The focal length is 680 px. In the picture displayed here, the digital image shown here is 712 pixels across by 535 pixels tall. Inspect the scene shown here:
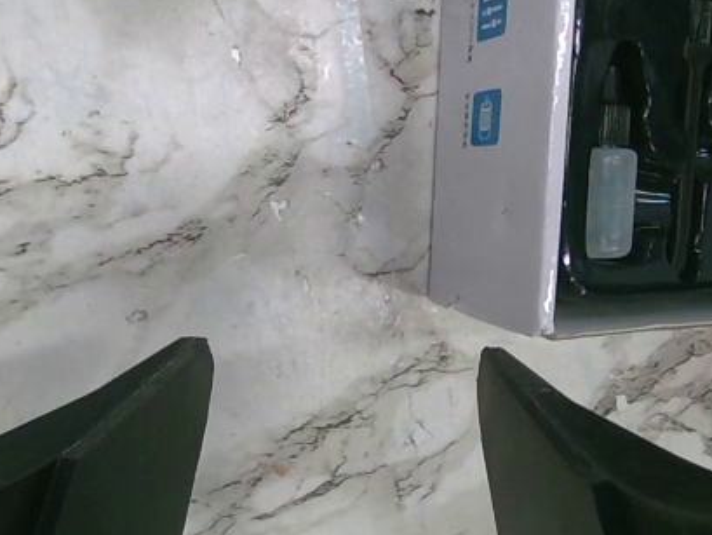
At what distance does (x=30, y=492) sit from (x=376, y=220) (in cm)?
16.0

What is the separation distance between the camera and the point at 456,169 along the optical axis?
0.704ft

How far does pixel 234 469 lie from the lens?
8.45 inches

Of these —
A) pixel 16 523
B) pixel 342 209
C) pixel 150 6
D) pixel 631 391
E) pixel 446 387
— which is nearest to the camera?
pixel 16 523

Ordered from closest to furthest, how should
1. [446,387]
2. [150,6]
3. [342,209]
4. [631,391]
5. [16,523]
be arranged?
1. [16,523]
2. [150,6]
3. [342,209]
4. [446,387]
5. [631,391]

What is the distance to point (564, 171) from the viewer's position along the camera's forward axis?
177 mm

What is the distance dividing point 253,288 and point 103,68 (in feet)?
0.24

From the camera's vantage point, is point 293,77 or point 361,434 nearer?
point 293,77

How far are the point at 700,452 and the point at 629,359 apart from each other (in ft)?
0.22

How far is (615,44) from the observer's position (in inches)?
7.26

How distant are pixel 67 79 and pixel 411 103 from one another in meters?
0.10

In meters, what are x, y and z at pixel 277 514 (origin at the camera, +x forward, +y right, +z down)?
(0.223, -0.026, 0.081)

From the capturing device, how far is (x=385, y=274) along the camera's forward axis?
0.23 m

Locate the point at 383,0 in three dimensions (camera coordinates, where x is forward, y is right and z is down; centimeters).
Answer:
(21.4, 0.9, -8.3)

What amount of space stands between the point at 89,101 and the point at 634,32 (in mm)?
150

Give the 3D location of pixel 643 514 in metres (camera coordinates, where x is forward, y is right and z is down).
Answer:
(0.060, 0.026, 0.022)

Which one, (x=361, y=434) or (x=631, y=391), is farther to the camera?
(x=631, y=391)

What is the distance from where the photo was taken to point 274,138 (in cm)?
20.6

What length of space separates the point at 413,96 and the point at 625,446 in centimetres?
15.7

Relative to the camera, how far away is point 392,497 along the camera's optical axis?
9.41 inches

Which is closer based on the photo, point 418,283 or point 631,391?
point 418,283

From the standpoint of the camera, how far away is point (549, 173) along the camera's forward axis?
0.574 ft

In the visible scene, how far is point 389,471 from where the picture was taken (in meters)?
0.24
